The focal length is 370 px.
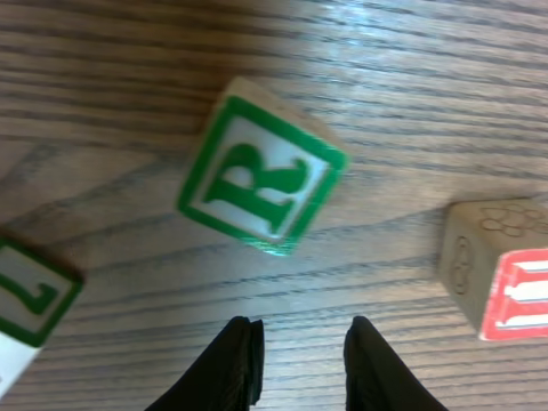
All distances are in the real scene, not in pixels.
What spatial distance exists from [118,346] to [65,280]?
34 millimetres

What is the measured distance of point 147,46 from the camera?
3.81 inches

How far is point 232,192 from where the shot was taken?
8.2cm

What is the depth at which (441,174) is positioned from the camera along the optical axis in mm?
114

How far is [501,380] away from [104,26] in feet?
0.643

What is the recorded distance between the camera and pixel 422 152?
11.1 centimetres

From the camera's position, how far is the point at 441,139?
109 millimetres

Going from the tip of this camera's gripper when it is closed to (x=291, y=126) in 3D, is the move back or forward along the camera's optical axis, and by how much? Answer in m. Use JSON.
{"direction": "back", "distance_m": 0.019}

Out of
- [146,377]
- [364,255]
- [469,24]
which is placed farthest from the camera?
[146,377]

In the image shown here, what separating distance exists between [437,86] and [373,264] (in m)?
0.061

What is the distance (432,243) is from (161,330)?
10.1cm

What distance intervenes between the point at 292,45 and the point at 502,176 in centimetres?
7.8

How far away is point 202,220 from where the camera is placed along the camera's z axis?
0.276ft

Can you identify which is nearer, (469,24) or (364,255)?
(469,24)

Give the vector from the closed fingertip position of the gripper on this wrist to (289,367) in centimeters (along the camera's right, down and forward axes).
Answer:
(0.3, 3.0, 5.1)

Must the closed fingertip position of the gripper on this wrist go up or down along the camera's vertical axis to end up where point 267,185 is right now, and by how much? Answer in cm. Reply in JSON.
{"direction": "up", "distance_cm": 3.8}

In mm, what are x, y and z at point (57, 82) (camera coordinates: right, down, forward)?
(-57, -32, 100)

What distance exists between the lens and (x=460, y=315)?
13.8 cm

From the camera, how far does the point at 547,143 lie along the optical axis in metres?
0.111

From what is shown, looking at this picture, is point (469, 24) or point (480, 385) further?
point (480, 385)

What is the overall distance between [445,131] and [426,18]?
0.032m

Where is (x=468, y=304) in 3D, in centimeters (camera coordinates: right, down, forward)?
(5.8, 3.0, 10.8)

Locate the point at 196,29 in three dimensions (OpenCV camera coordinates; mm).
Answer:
(-20, -45, 95)

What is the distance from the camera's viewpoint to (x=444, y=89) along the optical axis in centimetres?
10.3

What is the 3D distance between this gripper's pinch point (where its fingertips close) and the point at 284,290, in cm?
3.5

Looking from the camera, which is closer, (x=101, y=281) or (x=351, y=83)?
(x=351, y=83)

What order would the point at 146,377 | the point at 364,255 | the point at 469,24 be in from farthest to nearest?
1. the point at 146,377
2. the point at 364,255
3. the point at 469,24
